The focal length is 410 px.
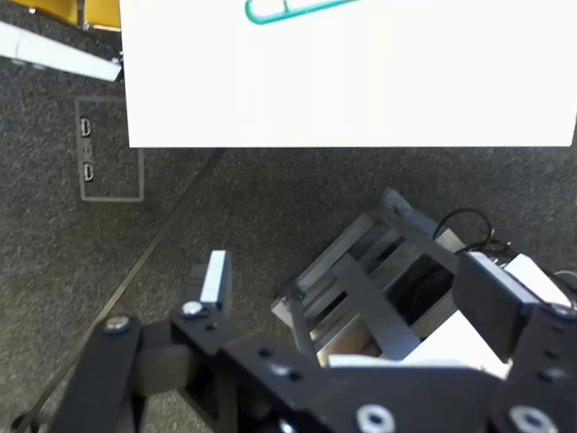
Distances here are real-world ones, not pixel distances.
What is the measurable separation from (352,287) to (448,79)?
0.741 metres

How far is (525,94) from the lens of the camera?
0.709 metres

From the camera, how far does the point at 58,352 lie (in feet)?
4.908

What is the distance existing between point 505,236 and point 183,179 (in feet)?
3.973

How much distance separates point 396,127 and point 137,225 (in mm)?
1026

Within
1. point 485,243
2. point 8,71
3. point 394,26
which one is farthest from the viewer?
point 485,243

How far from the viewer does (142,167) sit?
1.368 metres

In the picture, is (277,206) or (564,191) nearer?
(277,206)

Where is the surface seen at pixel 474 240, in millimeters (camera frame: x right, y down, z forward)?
(693, 91, 1594)

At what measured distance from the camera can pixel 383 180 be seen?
1.489 metres

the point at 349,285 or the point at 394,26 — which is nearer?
the point at 394,26

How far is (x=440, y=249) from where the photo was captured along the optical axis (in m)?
1.031

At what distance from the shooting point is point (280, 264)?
1.521m

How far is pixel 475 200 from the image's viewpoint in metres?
1.554

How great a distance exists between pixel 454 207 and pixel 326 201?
47.8 centimetres

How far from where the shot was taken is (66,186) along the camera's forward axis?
1.349 metres

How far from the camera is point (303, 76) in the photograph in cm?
65.3

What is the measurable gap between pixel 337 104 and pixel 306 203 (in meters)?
0.815

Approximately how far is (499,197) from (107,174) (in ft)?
4.593

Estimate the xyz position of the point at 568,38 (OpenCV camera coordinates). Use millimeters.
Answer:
(447, -286, 694)

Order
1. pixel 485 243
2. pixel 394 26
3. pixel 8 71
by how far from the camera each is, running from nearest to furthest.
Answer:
pixel 394 26, pixel 8 71, pixel 485 243

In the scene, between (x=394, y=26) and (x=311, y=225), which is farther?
(x=311, y=225)

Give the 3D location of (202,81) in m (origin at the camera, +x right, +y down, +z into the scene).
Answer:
(-0.134, -0.211, 0.635)
